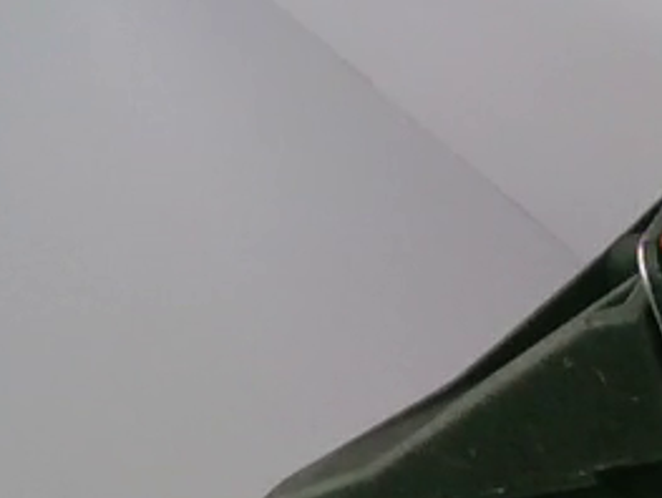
Does the camera see pixel (79, 358) at a greater distance than pixel (101, 41)? Return a boolean.
=> False
Measure the straight-line distance from pixel (36, 66) to pixel (26, 295). A rough figure will do. Say it as you would aloud.
=> Eighteen centimetres.
What's the distance from my viewpoint to pixel (36, 66)? A rough figure will do. Say it as you would aloud.
=> Seventy-seven centimetres.
How far into the scene is pixel (26, 295), counting from the camera? A rough figure will do. Say it as you would aloud.
=> Sixty-nine centimetres.
Need depth of pixel (582, 391) from the camera. A rough figure will do. Say it as you would aloud.
=> Thirteen centimetres.
What depth does the camera see pixel (6, 340) at? A rough figure will do. Say it as you would aloud.
=> Sixty-eight centimetres.
What's the z-distance of pixel (36, 116) from the camera? A rough figure will do. Say it as you would aloud.
=> Seventy-five centimetres.
